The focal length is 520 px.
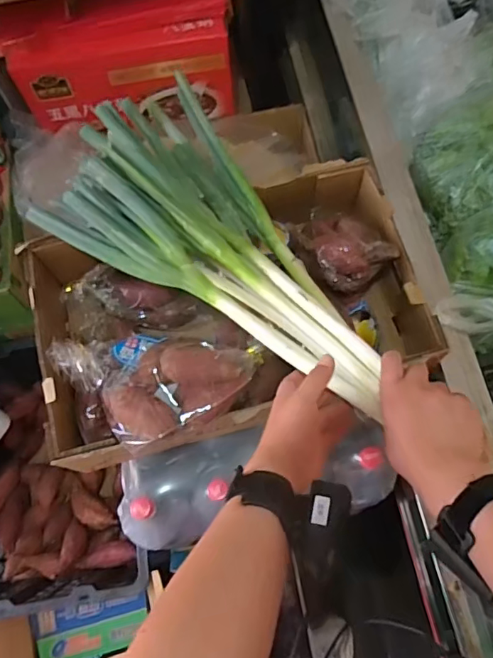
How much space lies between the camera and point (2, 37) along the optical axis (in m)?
0.881

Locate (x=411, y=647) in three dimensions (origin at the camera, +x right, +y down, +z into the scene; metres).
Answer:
(0.395, 0.761, 1.242)

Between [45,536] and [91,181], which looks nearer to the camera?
[91,181]

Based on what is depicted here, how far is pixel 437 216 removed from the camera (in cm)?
84.0

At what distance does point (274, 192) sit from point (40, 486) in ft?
2.673

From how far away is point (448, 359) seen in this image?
69.7cm

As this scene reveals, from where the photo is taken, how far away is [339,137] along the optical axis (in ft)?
3.579

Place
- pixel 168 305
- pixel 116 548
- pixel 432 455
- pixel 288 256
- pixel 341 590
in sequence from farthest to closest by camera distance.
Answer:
1. pixel 341 590
2. pixel 116 548
3. pixel 168 305
4. pixel 288 256
5. pixel 432 455

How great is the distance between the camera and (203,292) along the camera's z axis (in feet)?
2.005

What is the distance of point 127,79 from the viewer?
961mm

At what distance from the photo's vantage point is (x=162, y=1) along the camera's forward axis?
2.953 ft

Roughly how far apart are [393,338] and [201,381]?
35.0 cm

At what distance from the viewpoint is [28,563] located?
40.25 inches

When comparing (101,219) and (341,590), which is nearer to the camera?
(101,219)

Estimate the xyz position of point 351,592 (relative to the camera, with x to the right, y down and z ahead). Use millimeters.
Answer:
(267, 666, 1316)

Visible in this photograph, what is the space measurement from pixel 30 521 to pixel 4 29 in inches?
37.21

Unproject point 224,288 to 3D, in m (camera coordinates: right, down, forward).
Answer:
(-0.025, -0.048, 0.607)

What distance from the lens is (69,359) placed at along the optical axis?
635 millimetres

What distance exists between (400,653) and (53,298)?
1.158 metres

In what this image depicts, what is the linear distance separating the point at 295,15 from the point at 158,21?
0.435 m

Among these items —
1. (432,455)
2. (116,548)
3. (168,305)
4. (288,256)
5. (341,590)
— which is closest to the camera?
(432,455)

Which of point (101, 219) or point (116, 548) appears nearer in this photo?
point (101, 219)

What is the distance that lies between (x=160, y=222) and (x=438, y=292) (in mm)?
403
